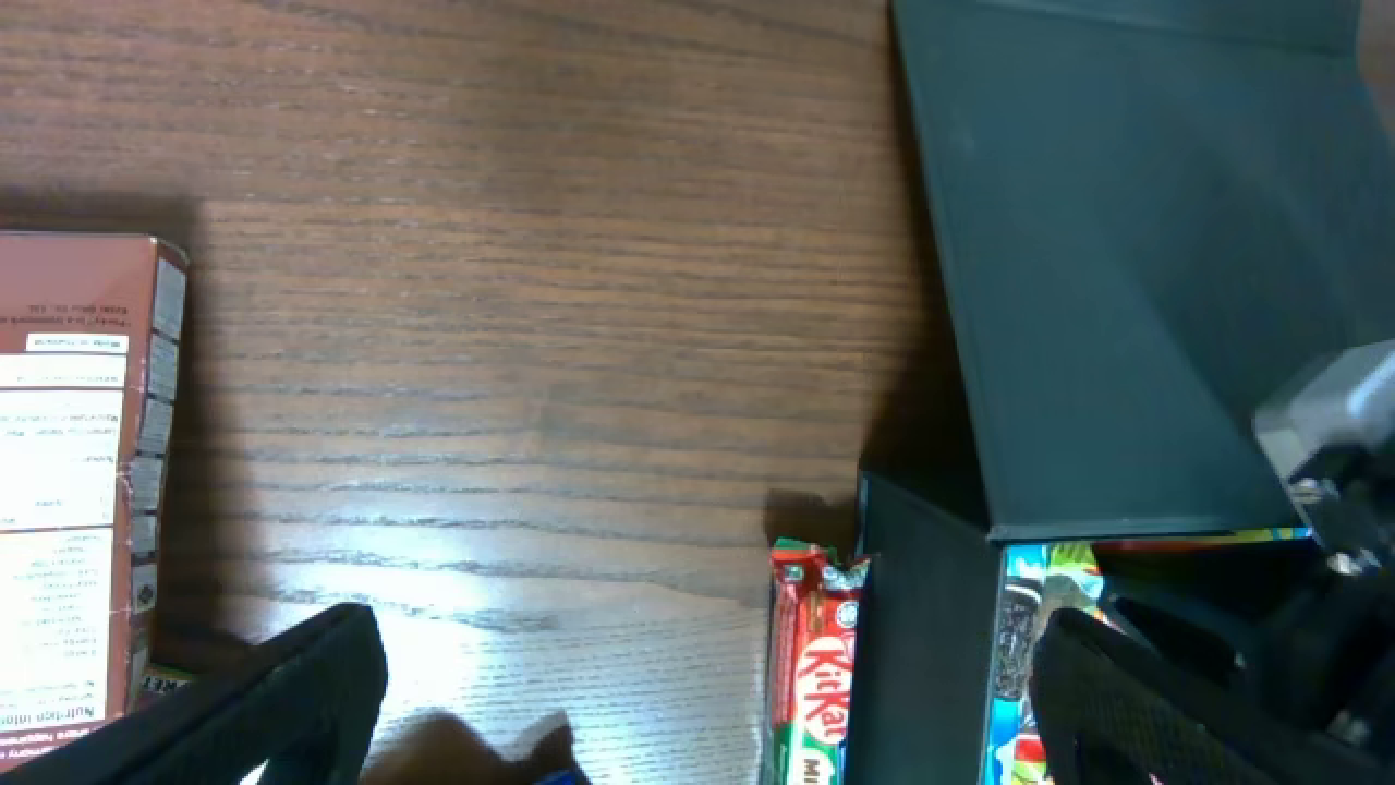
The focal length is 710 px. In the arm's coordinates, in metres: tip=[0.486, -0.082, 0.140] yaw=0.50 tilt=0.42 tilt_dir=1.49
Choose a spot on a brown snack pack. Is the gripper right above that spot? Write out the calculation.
Brown snack pack: at (90, 284)
Spot straight below the gripper: (597, 446)
Offset right in the image ≈ -0.130 m
Offset up in the image ≈ 0.050 m
Image right, in the arm's axes = (cos(yaw), sin(yaw)) = (cos(0.50), sin(0.50)) = (0.878, 0.479)
Image up, in the arm's axes = (-sin(yaw), cos(yaw)) = (-0.479, 0.878)
Move = offset right × image right + offset up × image up = -0.130 × (0.878, 0.479) + 0.050 × (-0.479, 0.878) = (-0.138, -0.018) m
Target = tip + move = (0.486, -0.082) + (-0.138, -0.018) = (0.348, -0.100) m
Length of the move = √((-0.138)² + (-0.018)²) = 0.139 m
Lined up (within 0.02 m)? 0.139 ≥ 0.02, so no
